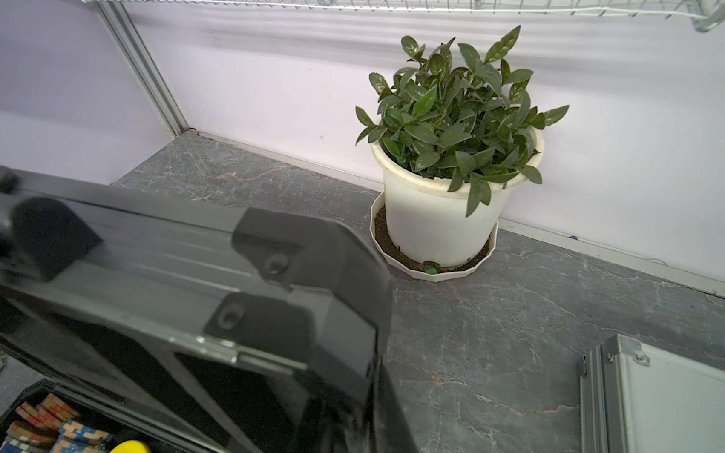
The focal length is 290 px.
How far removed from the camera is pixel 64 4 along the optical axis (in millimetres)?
416

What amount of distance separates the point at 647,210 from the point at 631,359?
0.644 feet

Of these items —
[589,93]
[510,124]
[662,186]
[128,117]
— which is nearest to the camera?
[510,124]

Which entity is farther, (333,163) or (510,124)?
(333,163)

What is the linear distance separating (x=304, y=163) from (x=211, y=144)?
0.23m

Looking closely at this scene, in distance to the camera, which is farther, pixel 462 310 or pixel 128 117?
pixel 128 117

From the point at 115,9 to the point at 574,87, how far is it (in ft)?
2.32

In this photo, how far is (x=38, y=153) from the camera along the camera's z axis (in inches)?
17.18

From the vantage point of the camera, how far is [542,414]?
268 mm

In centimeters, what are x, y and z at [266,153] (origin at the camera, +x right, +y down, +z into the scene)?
(-19.1, -13.4, 55.3)

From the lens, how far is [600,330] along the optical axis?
1.016 feet

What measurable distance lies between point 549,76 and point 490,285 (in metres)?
0.21

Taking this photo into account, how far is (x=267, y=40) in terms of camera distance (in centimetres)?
40.5

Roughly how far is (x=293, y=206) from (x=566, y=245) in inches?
14.90

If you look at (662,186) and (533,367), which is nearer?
(533,367)

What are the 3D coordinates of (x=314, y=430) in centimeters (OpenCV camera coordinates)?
(-1.1, 4.4, 6.6)

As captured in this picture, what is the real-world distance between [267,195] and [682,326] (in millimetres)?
531

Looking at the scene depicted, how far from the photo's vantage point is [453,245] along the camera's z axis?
12.54 inches

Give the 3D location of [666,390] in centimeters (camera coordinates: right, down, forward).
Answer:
(21.6, 10.9, 21.8)

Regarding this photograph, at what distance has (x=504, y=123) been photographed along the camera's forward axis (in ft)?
0.79

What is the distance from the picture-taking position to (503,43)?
0.21 m

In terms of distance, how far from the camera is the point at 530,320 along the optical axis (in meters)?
0.32

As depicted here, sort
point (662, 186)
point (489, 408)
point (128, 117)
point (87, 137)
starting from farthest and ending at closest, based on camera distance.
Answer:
point (128, 117) → point (87, 137) → point (662, 186) → point (489, 408)
